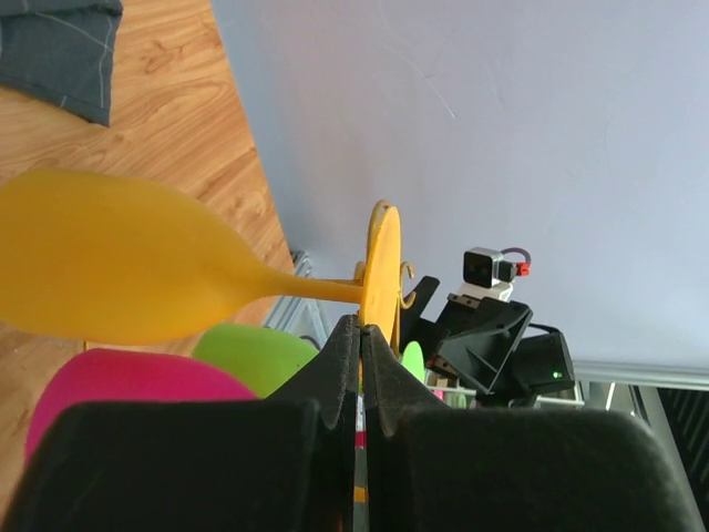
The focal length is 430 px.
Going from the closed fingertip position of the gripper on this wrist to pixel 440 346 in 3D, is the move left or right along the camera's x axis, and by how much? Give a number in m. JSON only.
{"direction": "right", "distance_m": 0.071}

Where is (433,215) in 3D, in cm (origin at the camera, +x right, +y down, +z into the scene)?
(13.3, -10.0, 79.9)

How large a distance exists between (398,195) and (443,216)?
0.301ft

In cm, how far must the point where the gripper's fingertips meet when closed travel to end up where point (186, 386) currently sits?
11.9

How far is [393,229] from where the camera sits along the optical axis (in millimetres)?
170

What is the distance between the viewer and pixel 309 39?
0.669 m

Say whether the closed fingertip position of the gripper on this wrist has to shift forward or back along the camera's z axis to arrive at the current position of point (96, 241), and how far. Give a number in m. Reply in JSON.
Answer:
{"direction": "forward", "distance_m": 0.021}

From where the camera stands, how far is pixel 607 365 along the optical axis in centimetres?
89.4

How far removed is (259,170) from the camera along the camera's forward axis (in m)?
0.753

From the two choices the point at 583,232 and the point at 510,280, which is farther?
the point at 583,232

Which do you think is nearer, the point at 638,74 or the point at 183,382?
the point at 183,382

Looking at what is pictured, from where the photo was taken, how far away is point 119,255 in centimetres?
17.0

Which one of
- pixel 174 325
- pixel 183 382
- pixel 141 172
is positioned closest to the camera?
pixel 174 325

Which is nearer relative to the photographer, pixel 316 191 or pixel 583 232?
pixel 583 232

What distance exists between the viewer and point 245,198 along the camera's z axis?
71.1 centimetres

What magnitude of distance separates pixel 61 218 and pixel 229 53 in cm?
64.8

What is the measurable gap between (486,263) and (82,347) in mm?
441

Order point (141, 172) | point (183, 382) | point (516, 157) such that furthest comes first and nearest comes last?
1. point (516, 157)
2. point (141, 172)
3. point (183, 382)

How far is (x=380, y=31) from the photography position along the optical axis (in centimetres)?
63.8

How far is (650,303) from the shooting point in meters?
0.785

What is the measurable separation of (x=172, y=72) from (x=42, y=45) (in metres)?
0.193

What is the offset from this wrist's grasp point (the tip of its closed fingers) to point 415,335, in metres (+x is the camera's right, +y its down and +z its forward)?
(0.064, 0.058, 0.355)

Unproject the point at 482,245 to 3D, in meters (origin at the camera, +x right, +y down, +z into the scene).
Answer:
(0.226, -0.046, 0.810)

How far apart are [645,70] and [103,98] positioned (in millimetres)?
666

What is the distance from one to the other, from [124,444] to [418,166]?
753mm

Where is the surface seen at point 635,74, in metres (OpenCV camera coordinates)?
(0.373, -0.265, 0.582)

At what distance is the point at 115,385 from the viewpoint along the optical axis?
0.215 m
